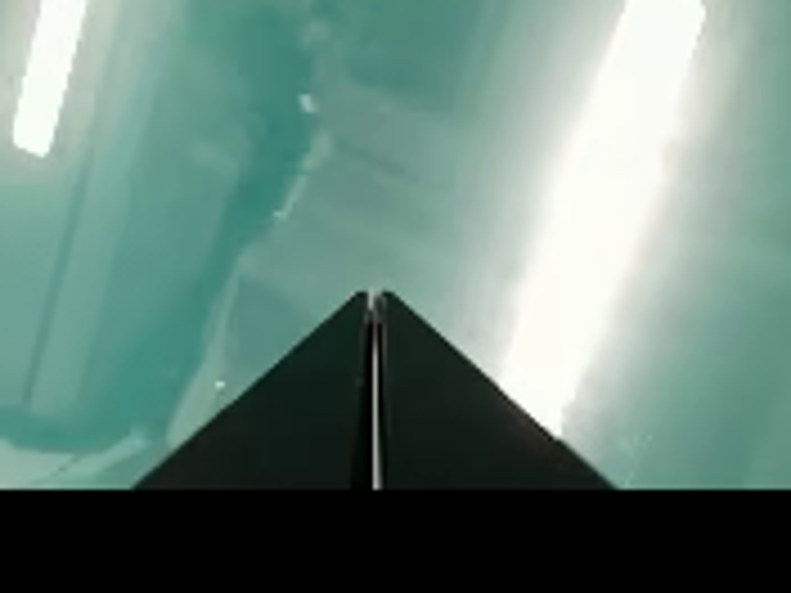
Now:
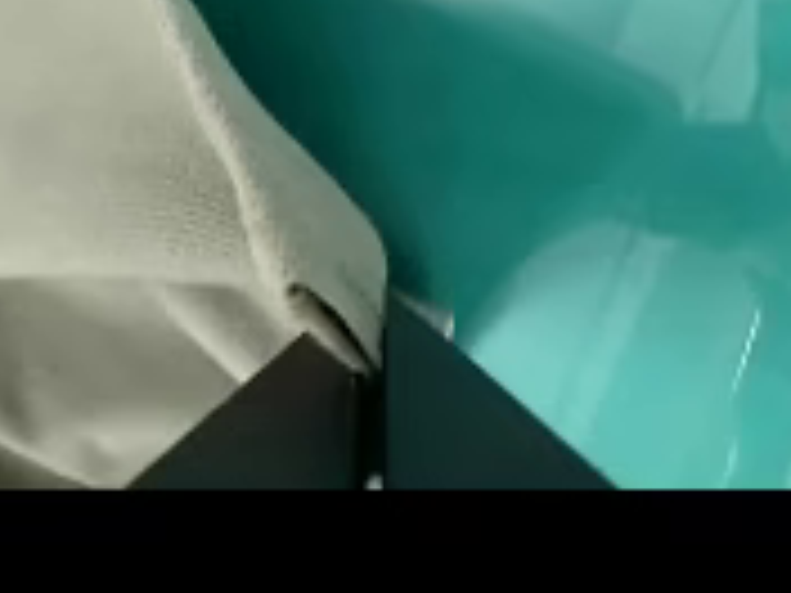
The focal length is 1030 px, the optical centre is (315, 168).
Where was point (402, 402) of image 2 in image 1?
on the gripper
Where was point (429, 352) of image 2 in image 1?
on the gripper
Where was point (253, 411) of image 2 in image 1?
on the gripper
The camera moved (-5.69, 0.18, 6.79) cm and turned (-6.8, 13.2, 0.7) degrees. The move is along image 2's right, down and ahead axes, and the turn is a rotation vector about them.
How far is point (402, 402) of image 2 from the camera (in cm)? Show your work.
Match in image 1: it moves with the camera, so can't triangulate
Depth by eye ~ 12.7 cm
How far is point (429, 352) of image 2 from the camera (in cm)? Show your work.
Match in image 1: it moves with the camera, so can't triangulate
Depth by eye ~ 14.0 cm
